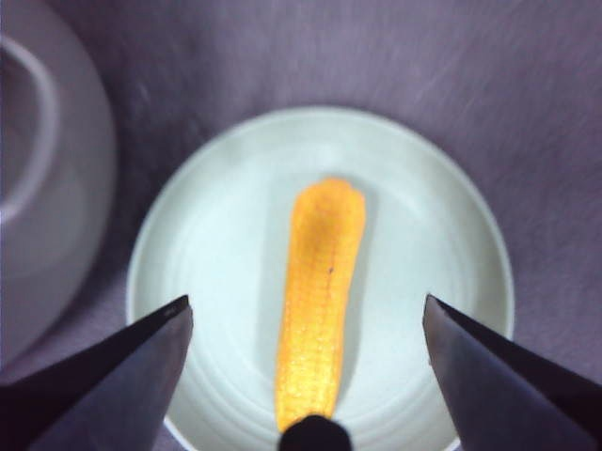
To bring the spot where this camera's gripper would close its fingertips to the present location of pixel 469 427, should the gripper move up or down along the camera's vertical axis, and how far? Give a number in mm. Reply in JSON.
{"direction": "down", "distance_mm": 24}

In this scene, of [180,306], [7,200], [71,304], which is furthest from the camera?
[71,304]

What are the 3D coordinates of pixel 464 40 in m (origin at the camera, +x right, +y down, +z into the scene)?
(0.098, -0.115, 0.267)

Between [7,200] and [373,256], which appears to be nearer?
[7,200]

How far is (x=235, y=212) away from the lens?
0.834 ft

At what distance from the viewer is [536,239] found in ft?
0.807

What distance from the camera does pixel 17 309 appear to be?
197mm

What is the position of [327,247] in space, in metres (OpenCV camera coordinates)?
(0.010, 0.012, 0.213)

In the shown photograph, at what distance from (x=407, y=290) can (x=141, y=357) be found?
17.4cm

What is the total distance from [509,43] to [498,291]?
0.156m

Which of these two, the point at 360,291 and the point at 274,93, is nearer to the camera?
the point at 360,291

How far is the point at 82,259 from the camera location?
8.84 inches

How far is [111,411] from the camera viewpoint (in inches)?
3.40

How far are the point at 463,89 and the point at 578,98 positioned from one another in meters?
0.068

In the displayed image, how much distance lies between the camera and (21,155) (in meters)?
0.163

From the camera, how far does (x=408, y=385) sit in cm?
23.5

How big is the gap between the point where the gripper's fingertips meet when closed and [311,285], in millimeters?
77

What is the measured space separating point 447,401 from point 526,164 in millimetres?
184

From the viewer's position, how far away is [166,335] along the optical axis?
0.109 meters

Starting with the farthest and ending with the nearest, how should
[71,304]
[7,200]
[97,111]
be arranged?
[71,304]
[97,111]
[7,200]

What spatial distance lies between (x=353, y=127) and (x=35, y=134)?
0.152 metres

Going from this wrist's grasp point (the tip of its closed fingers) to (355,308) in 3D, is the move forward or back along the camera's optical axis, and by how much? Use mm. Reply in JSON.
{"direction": "forward", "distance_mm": 109}

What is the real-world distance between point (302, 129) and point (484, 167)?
0.111 meters

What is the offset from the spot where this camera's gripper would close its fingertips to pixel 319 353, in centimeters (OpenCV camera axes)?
(0.5, 3.7, 7.2)

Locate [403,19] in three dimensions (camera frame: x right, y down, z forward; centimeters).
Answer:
(6.1, -13.1, 27.2)

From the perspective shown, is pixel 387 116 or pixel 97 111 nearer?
pixel 97 111

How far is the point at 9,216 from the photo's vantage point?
140 mm
